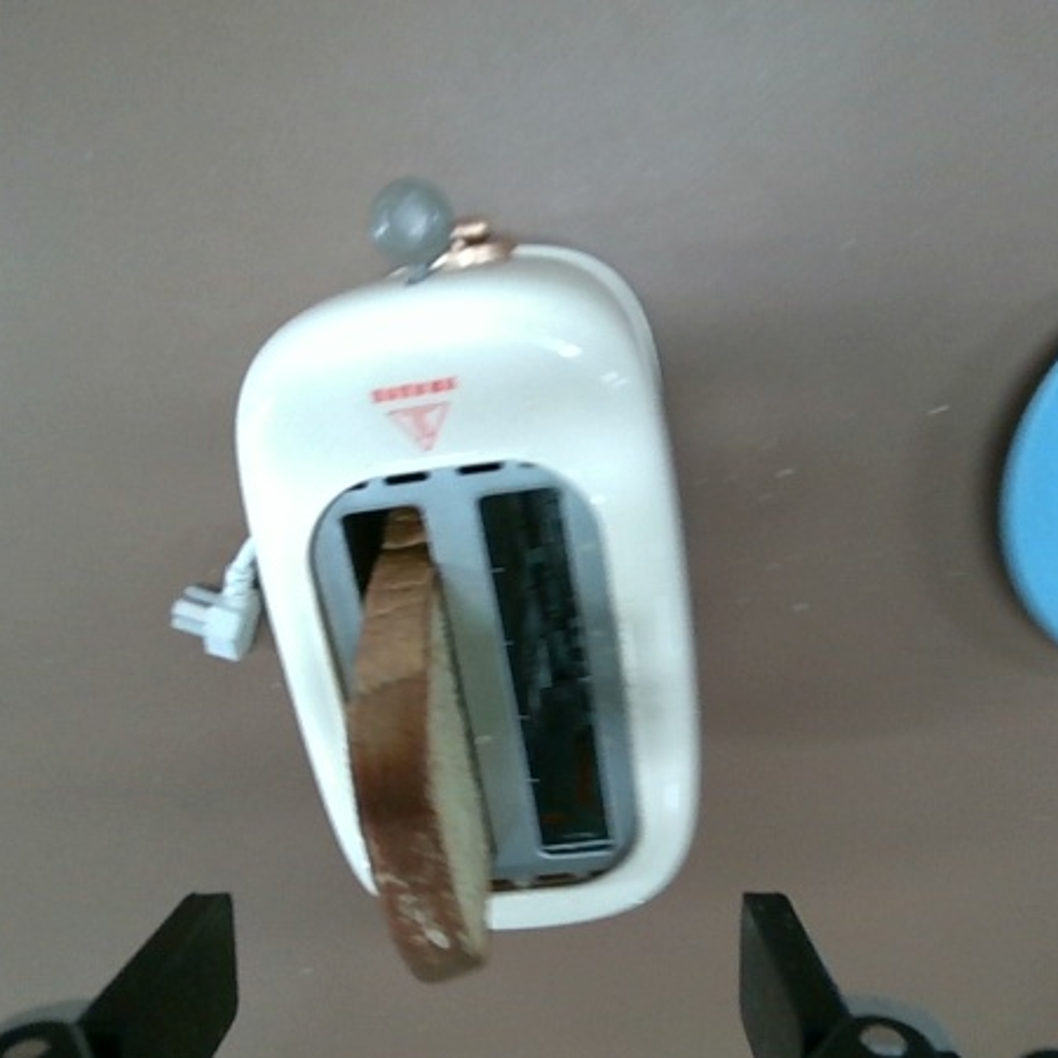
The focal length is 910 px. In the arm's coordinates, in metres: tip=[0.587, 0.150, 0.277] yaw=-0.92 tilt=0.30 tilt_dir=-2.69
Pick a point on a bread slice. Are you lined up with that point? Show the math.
Bread slice: at (416, 787)
Where the gripper would land: (539, 606)
Offset right in the image ≈ -0.024 m
Offset up in the image ≈ -0.009 m
Image right, in the arm's axes = (cos(yaw), sin(yaw)) = (cos(-0.92), sin(-0.92)) = (0.606, -0.796)
Image up, in the arm's axes = (-sin(yaw), cos(yaw)) = (0.796, 0.606)
Move = offset right · image right + offset up · image up = -0.024 · (0.606, -0.796) + (-0.009) · (0.796, 0.606) = (-0.022, 0.014) m
Goal = tip + move = (0.587, 0.150) + (-0.022, 0.014) = (0.565, 0.164) m
Distance to move = √((-0.022)² + 0.014²) = 0.026 m
Lined up (within 0.02 m)? 0.026 ≥ 0.02, so no
